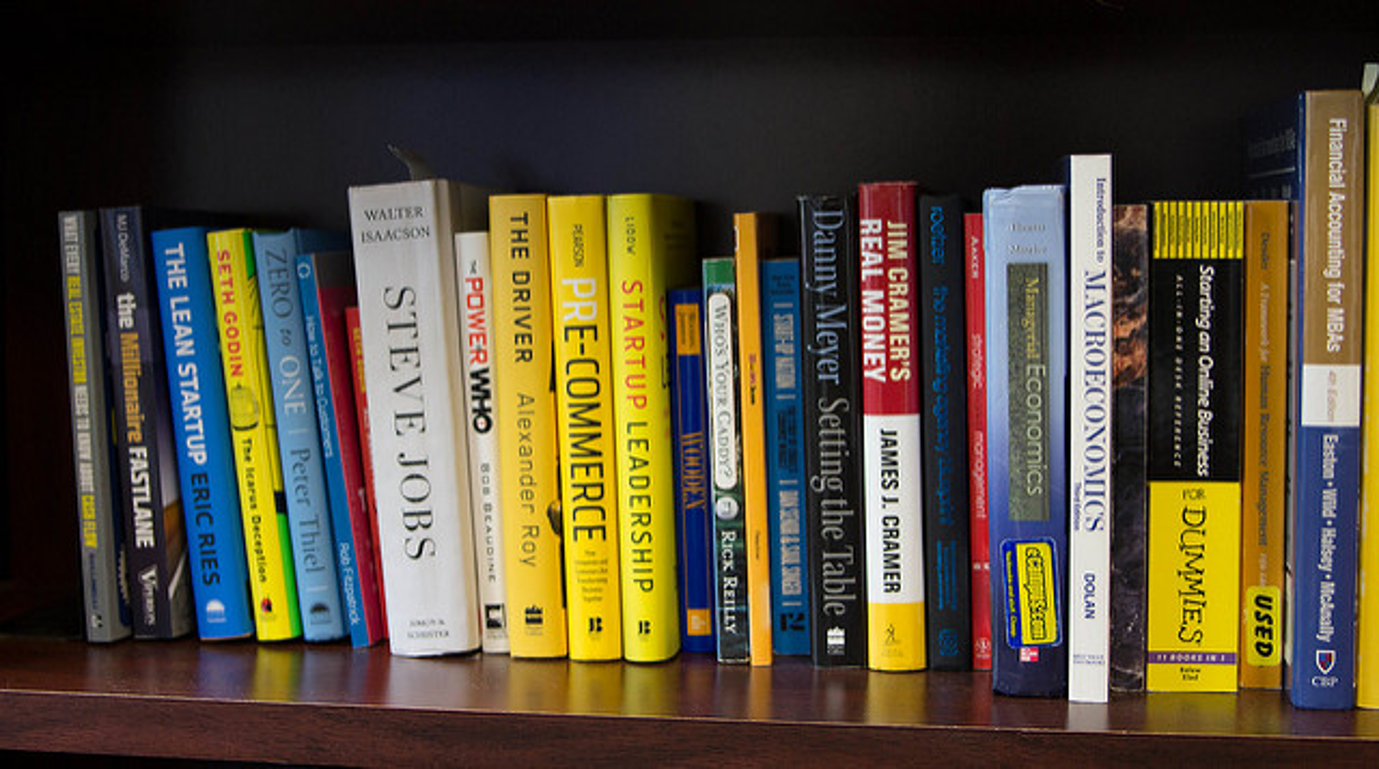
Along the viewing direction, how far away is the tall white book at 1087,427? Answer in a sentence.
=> The distance from the camera to the tall white book at 1087,427 is 821 millimetres.
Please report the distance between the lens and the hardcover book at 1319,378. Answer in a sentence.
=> The camera sees the hardcover book at 1319,378 at a depth of 806 millimetres.
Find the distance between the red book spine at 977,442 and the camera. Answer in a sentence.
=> The depth of the red book spine at 977,442 is 850 millimetres.
